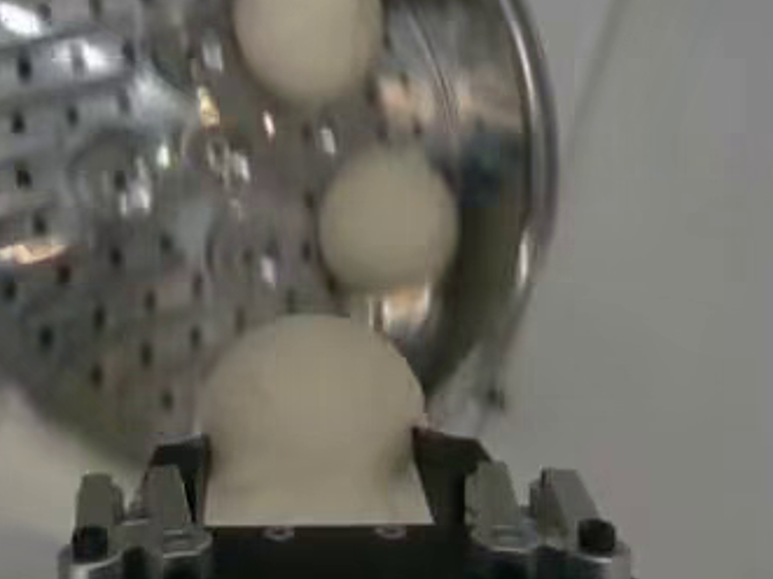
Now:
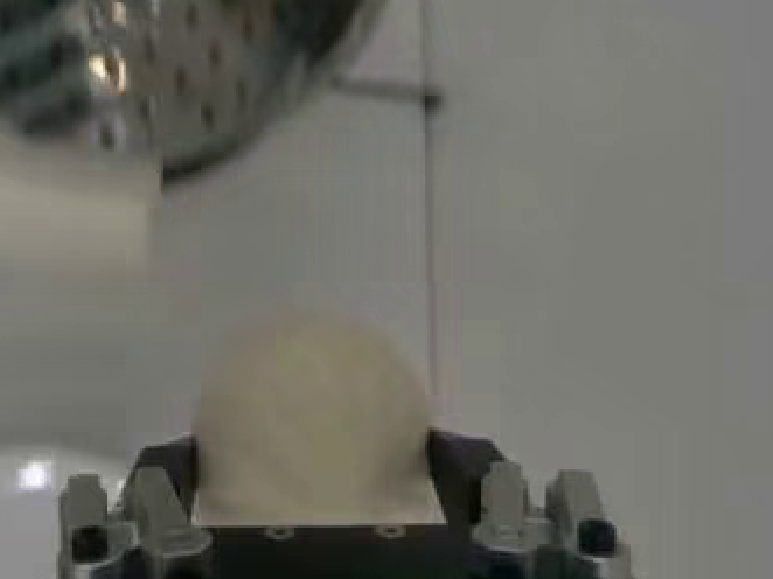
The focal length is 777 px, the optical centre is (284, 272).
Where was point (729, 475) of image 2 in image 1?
out of view
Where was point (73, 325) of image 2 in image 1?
hidden
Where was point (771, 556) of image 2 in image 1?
out of view
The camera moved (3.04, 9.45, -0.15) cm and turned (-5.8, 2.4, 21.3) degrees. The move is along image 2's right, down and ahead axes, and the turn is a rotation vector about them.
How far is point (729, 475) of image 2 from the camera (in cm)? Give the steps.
Match in image 1: out of view, so can't triangulate
Estimated depth ≈ 38.7 cm
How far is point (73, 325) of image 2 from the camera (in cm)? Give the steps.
Match in image 1: hidden, so can't triangulate
Estimated depth ≈ 49.7 cm
